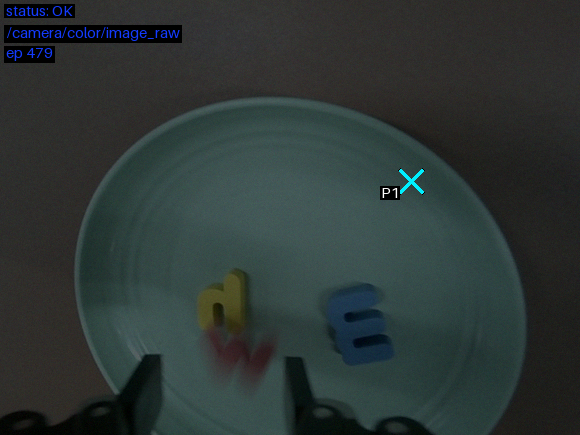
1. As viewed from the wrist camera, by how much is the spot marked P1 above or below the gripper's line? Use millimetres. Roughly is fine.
Approximately 84 millimetres up.
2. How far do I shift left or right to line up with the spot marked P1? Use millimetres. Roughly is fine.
From here, 73 millimetres to the right.
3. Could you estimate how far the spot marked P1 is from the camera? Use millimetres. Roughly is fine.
Roughly 155 millimetres.
